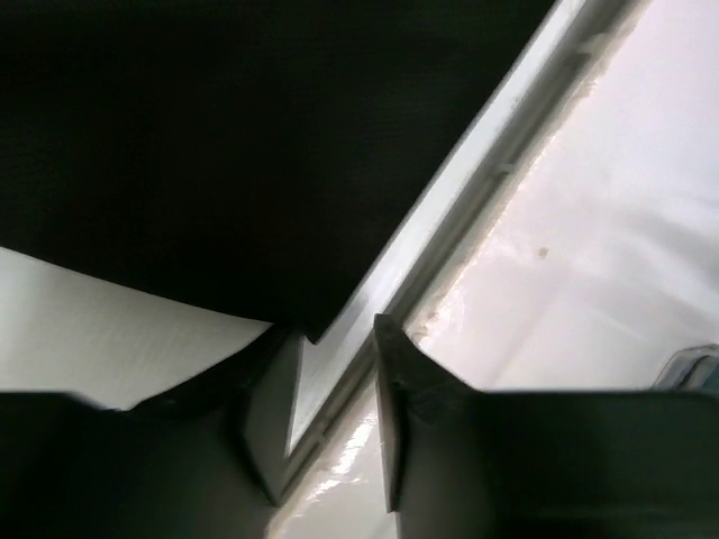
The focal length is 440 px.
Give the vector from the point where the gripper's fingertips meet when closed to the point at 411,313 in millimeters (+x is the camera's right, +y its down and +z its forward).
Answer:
(30, 0, 32)

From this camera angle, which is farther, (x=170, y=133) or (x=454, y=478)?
(x=170, y=133)

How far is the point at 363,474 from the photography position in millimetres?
213

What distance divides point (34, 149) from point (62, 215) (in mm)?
15

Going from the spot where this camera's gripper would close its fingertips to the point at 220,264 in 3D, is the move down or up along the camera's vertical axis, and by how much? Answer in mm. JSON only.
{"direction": "up", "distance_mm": 19}

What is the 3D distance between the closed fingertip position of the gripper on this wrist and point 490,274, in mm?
82

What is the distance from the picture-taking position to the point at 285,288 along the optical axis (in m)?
0.137

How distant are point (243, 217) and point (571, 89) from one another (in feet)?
0.461

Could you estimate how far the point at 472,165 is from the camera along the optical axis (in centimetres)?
16.1

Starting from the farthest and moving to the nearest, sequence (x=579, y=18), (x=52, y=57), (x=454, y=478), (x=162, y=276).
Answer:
(x=579, y=18) > (x=162, y=276) > (x=52, y=57) > (x=454, y=478)

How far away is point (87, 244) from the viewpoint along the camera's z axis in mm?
102

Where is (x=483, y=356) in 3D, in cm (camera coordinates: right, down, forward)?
(6.8, 4.2, 22.5)

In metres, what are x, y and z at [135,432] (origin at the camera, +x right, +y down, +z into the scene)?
(-0.021, 0.016, 0.043)

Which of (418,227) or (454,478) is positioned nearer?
(454,478)

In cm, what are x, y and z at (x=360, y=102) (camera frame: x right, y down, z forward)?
(0.2, -4.7, 12.1)

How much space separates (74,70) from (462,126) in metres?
0.111

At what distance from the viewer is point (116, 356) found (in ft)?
0.390

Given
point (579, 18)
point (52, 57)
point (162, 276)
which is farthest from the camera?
point (579, 18)

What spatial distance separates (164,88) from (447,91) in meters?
0.083

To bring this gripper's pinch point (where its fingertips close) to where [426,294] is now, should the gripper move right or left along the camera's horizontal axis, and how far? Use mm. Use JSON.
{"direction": "right", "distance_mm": 36}

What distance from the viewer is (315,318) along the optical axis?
5.91 inches

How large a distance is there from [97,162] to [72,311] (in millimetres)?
38

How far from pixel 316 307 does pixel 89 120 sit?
83 millimetres

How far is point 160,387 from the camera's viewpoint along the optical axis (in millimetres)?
131

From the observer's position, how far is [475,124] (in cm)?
15.1

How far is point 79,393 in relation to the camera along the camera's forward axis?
11.8 cm

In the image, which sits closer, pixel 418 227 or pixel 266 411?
pixel 266 411
